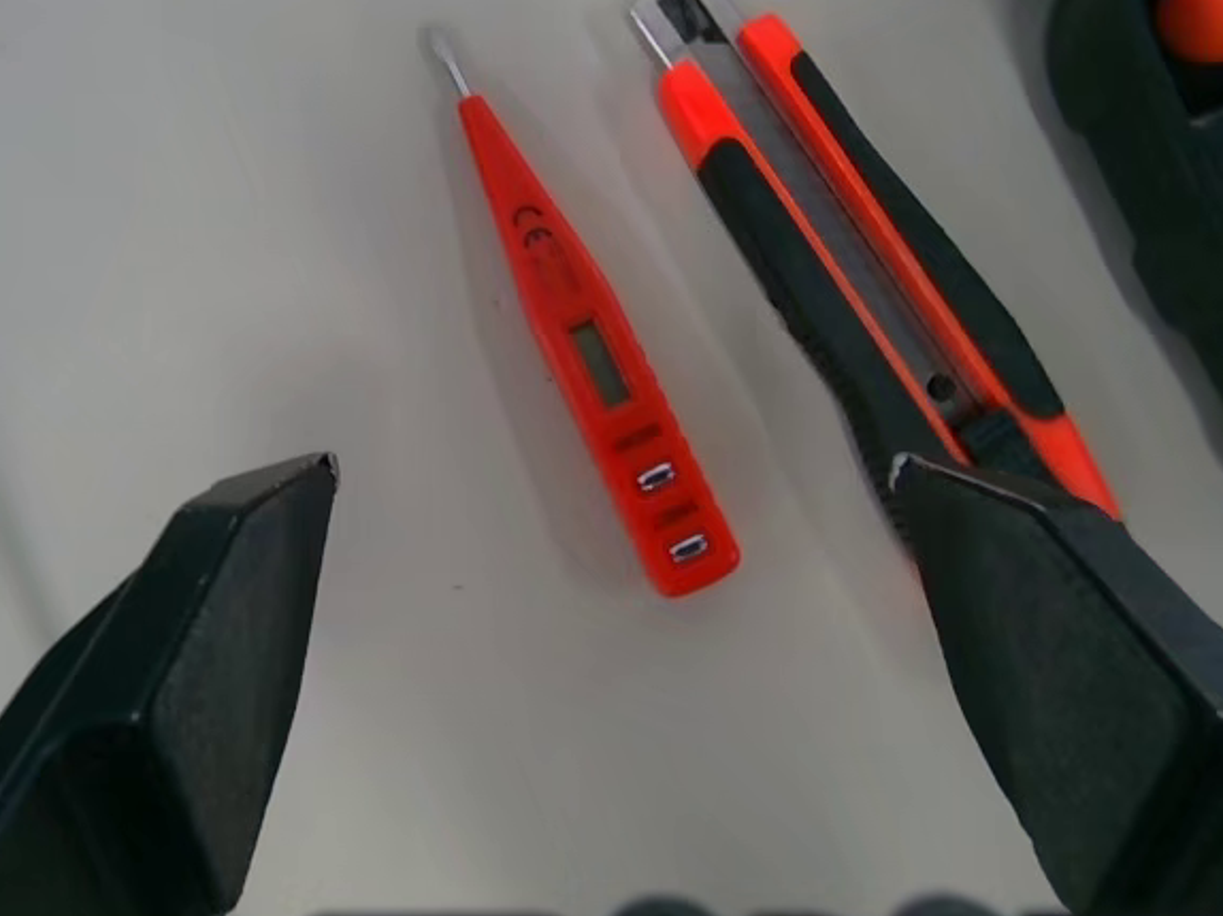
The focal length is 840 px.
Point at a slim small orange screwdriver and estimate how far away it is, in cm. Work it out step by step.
Pixel: (597, 361)
Opposite edges: (442, 33), (704, 585)
Apparent size = sqrt((704 - 442)^2 + (585 - 33)^2) = 611 px
Actual size: about 12.2 cm
Distance from the camera = focal length * actual size / apparent size = 840 * 12.2 / 611 = 16.8 cm
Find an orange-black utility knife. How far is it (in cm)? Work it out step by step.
Pixel: (932, 371)
Opposite edges: (777, 308), (932, 219)
Apparent size = sqrt((932 - 777)^2 + (308 - 219)^2) = 179 px
Actual size: about 3.4 cm
Distance from the camera = focal length * actual size / apparent size = 840 * 3.4 / 179 = 16.0 cm
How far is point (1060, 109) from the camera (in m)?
0.169
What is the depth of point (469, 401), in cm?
16.3
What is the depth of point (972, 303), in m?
0.156
